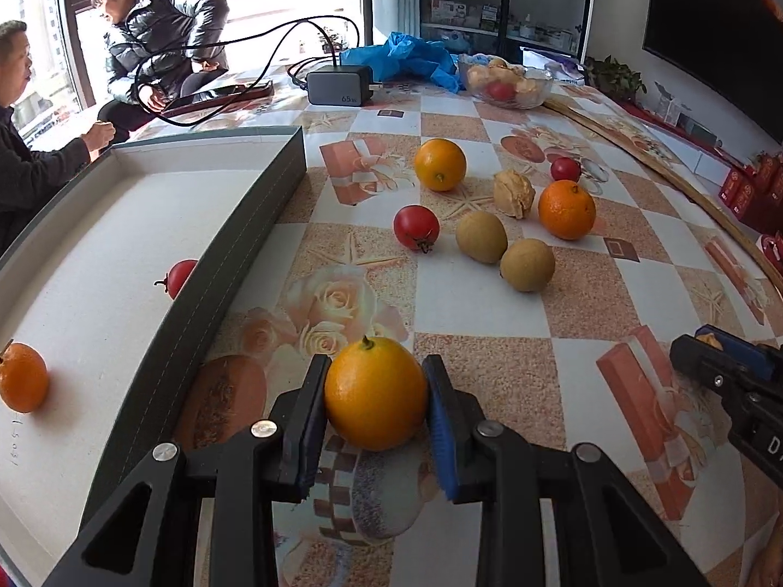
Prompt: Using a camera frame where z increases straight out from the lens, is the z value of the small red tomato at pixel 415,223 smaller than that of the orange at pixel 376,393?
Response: no

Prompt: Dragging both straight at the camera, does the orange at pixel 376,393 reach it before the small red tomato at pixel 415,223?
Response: yes

